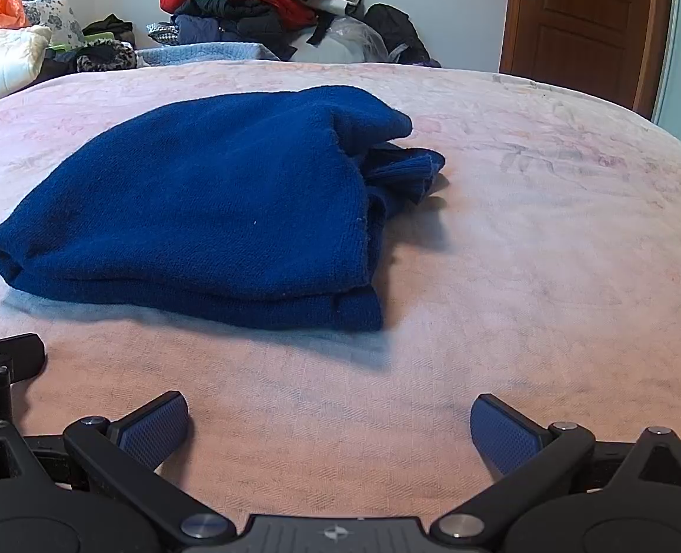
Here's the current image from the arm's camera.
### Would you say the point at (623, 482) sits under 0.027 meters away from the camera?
no

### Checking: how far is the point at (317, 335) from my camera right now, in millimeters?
164 millimeters

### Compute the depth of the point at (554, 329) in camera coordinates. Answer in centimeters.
16.7 centimeters

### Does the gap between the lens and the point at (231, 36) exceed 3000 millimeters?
no

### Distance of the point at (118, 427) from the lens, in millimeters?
89 millimeters

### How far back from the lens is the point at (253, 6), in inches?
58.9 inches

